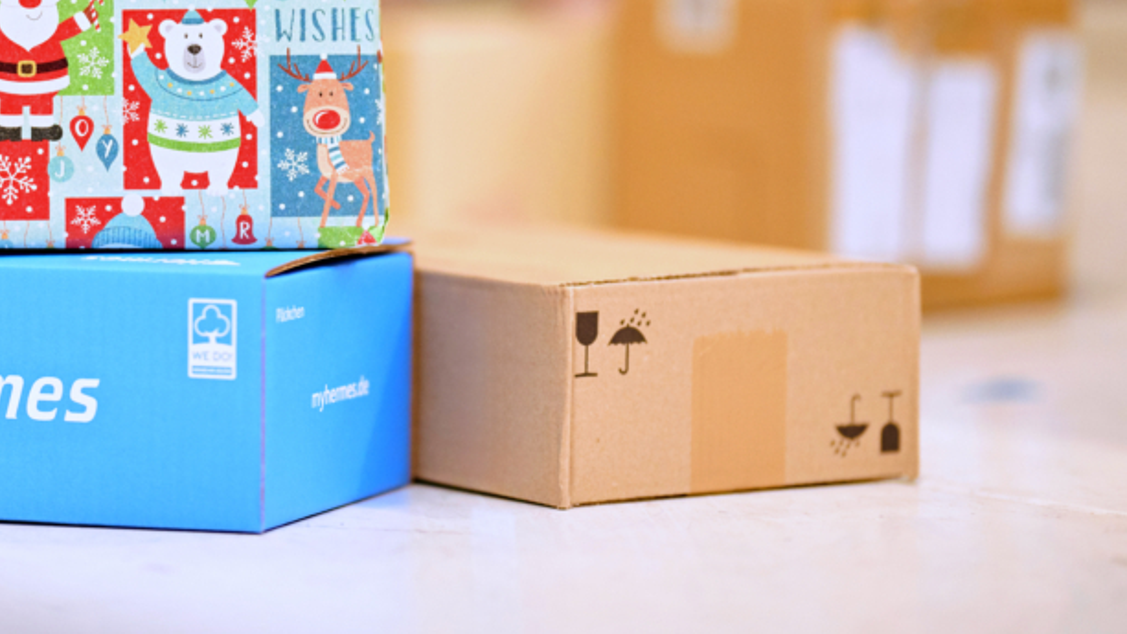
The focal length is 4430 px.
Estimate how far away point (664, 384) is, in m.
1.925
